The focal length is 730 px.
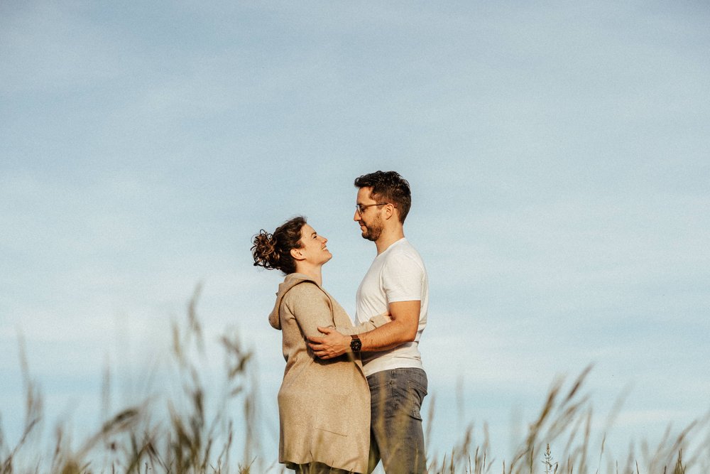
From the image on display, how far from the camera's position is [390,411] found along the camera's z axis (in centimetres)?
387

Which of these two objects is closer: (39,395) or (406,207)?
(39,395)

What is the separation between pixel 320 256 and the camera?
14.3 ft

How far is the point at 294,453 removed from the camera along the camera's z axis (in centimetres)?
367

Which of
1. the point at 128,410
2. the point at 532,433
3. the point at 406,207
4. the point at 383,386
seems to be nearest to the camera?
the point at 128,410

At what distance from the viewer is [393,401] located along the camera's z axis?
3.84m

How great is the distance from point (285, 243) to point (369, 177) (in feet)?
2.18

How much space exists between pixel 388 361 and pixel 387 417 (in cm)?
30

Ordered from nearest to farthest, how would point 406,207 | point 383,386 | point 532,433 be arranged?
point 532,433 < point 383,386 < point 406,207

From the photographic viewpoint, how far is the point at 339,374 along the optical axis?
381 centimetres

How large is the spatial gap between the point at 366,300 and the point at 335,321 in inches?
9.9

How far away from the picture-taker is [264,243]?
439cm

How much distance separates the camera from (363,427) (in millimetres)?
3768

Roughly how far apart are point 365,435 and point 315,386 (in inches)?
14.1

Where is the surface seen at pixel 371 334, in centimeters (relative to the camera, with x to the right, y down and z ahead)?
(9, 51, 379)

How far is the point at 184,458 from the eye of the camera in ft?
5.64

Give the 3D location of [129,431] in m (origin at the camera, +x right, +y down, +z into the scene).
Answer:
(-0.52, 0.45, 1.69)

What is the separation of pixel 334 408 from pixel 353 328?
437mm

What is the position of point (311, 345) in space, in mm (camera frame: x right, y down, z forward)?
(-227, 560, 3785)

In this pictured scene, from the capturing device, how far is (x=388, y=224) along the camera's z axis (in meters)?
4.38

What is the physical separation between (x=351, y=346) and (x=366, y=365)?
0.33 meters

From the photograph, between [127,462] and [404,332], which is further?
[404,332]

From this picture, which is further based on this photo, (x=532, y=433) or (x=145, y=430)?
(x=532, y=433)
